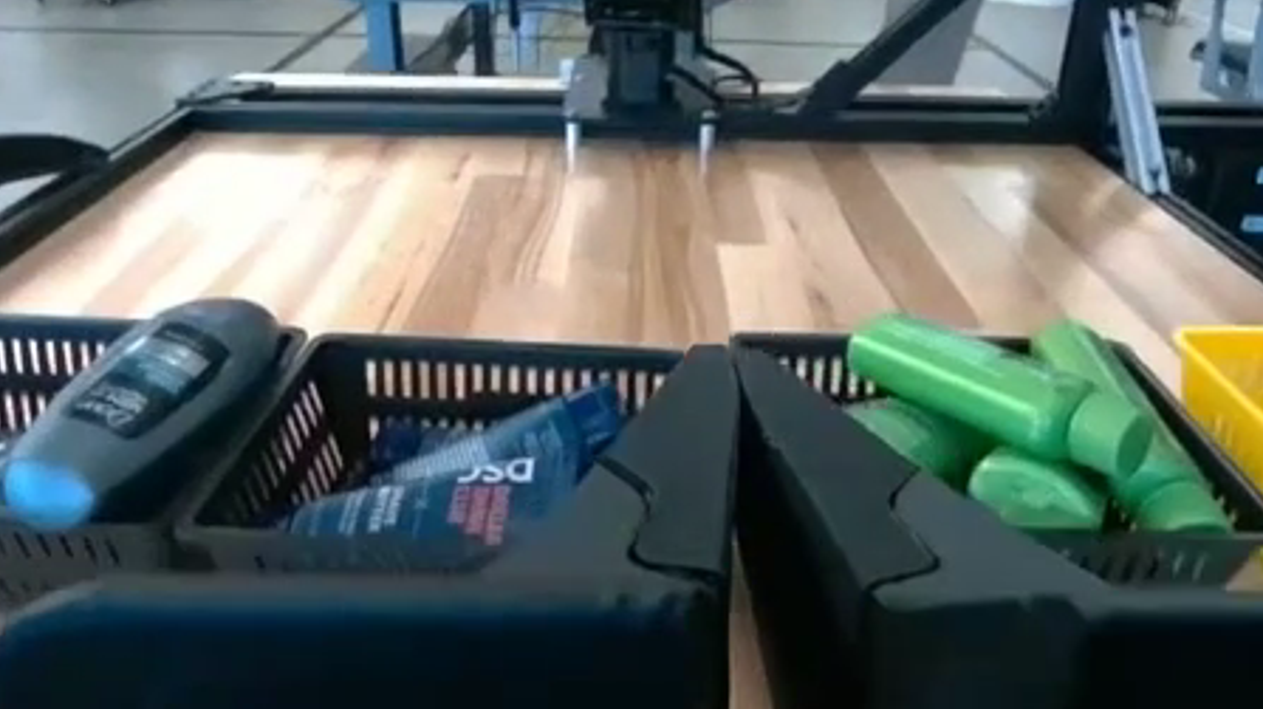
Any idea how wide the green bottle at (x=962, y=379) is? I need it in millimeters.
27 millimeters.
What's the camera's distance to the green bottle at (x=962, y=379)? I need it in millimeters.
301 millimeters.
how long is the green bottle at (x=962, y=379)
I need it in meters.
0.100 meters.
